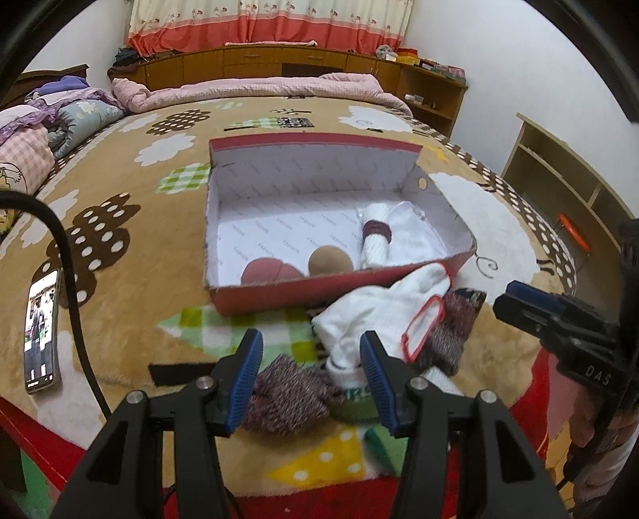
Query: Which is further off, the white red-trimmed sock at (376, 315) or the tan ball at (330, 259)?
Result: the tan ball
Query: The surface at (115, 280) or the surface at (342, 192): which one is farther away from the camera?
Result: My answer is the surface at (342, 192).
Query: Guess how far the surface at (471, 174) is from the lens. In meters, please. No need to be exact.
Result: Estimated at 0.49 metres.
